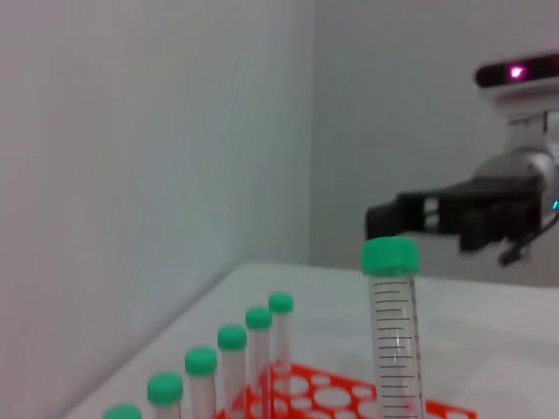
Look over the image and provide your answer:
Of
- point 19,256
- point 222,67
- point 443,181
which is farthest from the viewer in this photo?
point 443,181

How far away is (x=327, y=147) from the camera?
1.159m

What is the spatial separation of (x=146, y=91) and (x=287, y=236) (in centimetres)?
54.5

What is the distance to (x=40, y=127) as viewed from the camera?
1.430 ft

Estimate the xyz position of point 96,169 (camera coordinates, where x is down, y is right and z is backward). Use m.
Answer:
(-0.040, -0.167, -0.505)

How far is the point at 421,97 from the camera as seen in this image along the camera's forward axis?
107.2 centimetres

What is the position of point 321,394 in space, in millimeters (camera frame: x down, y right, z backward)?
(166, 43, -483)

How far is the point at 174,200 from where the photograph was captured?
64.0 centimetres

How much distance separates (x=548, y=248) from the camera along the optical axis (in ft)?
3.432

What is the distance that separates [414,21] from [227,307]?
703mm

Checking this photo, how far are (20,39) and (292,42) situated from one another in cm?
66.3

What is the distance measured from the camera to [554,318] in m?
0.647

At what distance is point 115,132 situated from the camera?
0.527 metres

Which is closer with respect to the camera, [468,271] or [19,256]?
[19,256]

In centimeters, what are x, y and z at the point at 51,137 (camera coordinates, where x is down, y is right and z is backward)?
(-6.2, -18.5, -44.8)

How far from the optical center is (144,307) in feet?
1.953

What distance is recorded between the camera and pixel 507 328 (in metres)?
0.619

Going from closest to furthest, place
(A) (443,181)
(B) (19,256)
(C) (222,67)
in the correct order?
(B) (19,256), (C) (222,67), (A) (443,181)

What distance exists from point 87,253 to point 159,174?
14.0 centimetres

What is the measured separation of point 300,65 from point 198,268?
529mm

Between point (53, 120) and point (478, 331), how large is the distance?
0.497 metres

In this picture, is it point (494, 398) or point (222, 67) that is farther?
point (222, 67)
